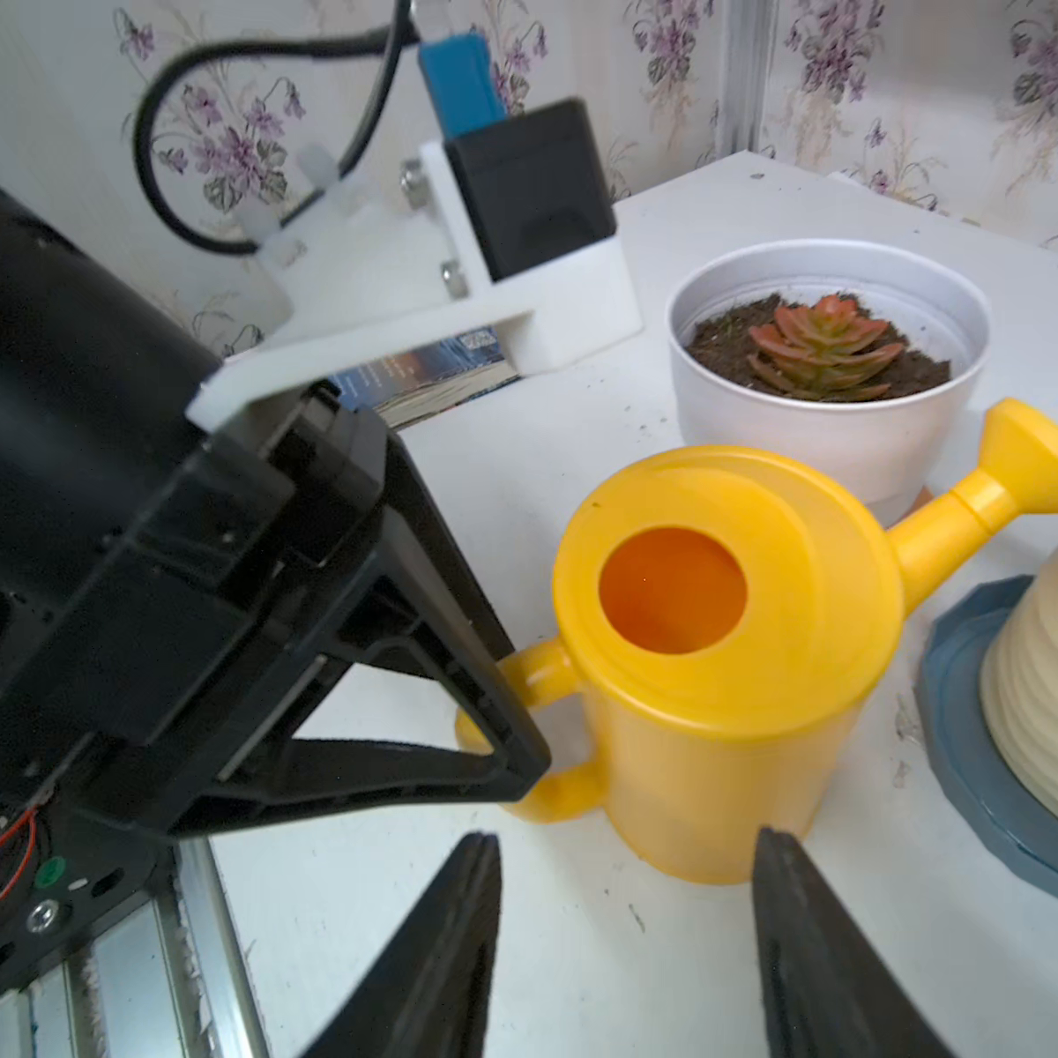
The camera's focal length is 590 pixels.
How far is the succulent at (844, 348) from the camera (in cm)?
25.2
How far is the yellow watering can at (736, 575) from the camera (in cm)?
15.5
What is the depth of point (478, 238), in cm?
11.7
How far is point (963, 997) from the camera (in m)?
0.195
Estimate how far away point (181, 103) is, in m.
0.428
